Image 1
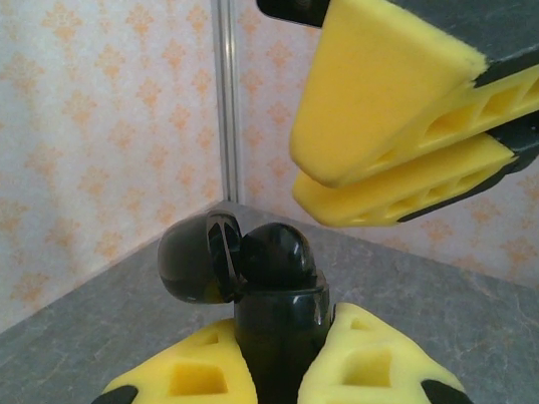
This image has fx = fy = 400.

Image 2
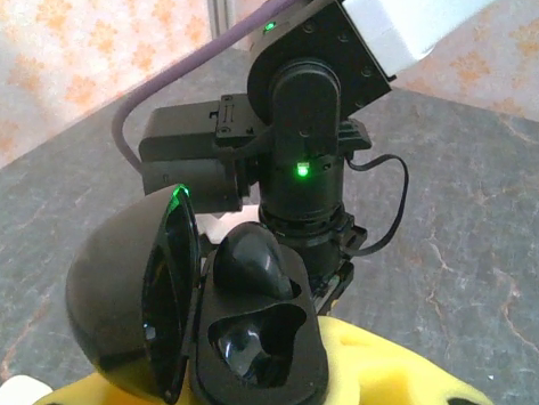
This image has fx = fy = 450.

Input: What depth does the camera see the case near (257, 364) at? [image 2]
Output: 75 mm.
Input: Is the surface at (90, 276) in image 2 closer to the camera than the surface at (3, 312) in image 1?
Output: Yep.
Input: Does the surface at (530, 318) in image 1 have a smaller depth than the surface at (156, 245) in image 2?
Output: Nope.
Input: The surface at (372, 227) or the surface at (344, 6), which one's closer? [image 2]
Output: The surface at (344, 6).
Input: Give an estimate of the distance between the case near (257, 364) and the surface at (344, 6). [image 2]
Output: 173 mm.
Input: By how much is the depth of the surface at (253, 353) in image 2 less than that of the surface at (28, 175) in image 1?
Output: 497 mm.
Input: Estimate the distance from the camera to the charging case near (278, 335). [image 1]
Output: 73 mm.
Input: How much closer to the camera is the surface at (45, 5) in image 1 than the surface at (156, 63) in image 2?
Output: 269 mm.
